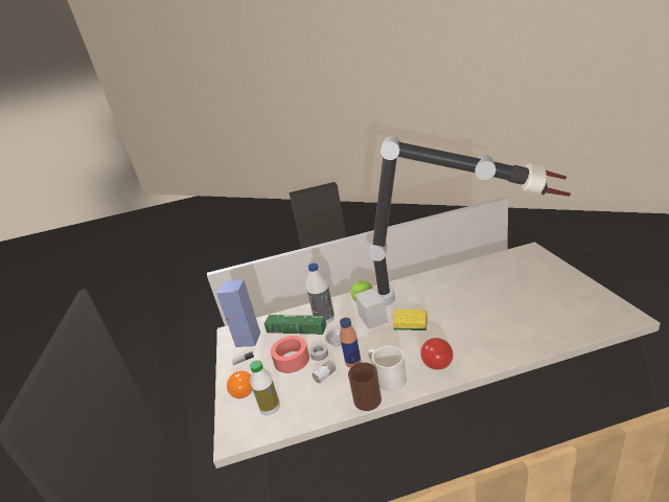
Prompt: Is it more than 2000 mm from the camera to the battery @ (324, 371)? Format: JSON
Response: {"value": false}

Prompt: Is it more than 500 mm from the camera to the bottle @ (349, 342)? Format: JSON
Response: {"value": true}

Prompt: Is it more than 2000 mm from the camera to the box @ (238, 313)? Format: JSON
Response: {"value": false}

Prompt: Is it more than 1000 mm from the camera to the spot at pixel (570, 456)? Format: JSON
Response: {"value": false}

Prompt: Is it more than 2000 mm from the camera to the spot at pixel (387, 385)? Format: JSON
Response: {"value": false}

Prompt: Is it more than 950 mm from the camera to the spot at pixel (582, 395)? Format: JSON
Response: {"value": true}

